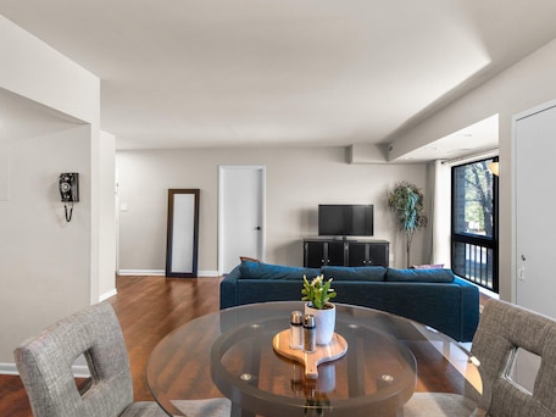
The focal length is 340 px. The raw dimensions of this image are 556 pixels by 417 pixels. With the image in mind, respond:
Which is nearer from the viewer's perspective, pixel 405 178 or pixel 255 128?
pixel 255 128

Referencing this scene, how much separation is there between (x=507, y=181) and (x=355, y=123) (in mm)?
2162

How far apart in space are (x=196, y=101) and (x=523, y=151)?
2824 mm

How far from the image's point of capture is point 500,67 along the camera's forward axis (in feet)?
8.58

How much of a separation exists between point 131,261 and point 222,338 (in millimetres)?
5223

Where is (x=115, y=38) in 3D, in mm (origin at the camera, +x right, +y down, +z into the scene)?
(-1032, -1075, 2122)

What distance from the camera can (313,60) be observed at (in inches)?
97.9

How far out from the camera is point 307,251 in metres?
5.71

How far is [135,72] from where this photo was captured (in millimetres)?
2674

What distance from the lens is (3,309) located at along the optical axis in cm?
268

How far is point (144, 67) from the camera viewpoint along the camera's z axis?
2.58 meters

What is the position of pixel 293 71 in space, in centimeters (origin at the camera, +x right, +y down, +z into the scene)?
(12, -108, 268)

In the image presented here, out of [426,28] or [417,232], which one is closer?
[426,28]

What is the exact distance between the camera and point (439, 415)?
99cm

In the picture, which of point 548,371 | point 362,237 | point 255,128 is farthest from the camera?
point 362,237

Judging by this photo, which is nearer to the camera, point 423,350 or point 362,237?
point 423,350

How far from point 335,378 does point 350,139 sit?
468 cm

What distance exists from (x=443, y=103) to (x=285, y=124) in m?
1.83

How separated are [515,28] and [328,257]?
4147 mm

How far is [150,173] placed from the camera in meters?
6.19

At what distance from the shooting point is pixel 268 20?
76.3 inches

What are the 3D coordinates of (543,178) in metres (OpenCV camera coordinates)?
(1.69, -0.19, 2.20)

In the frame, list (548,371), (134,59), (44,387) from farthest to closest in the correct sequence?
(134,59), (548,371), (44,387)
